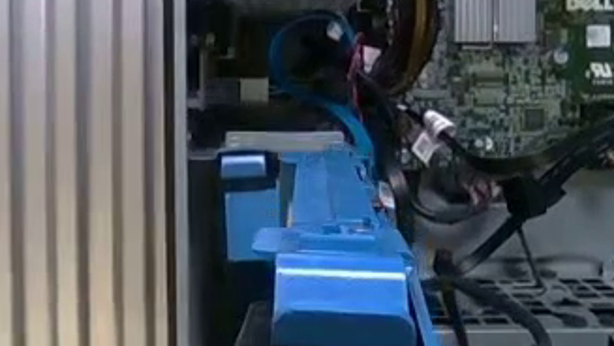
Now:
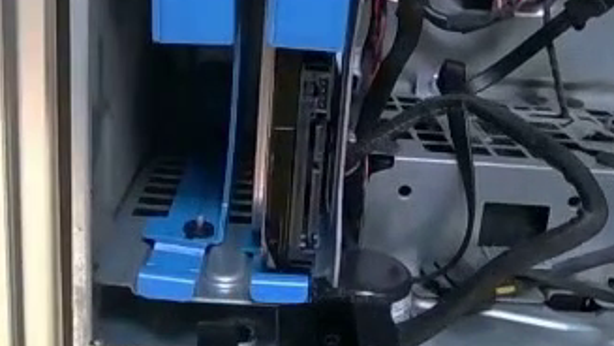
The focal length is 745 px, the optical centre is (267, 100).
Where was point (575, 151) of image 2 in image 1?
[544, 316]
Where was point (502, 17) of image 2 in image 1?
[478, 211]
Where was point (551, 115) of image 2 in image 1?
[528, 286]
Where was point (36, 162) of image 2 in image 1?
out of view
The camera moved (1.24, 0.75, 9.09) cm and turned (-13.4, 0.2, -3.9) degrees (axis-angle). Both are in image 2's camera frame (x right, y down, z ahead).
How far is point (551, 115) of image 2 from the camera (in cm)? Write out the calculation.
In image 1: (528, 286)
Lens distortion: small
With the camera's turn undone = (528, 286) rotated by (13.4, -0.2, 3.9) degrees = (510, 125)
Disparity in x = 510 - 551 = -41 px
Pixels from centre = 510 - 267 = 243 px
Depth = (focal length * move right - pixels from centre * move ahead) / disparity = (745 * 1.24 - 243 * 9.09) / (-41) = (923.8 - 2208.87) / (-41) = -1285.07 / (-41) = 31.3 cm
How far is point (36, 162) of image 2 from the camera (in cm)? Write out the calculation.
In image 1: out of view, so can't triangulate
Depth: about 36.9 cm
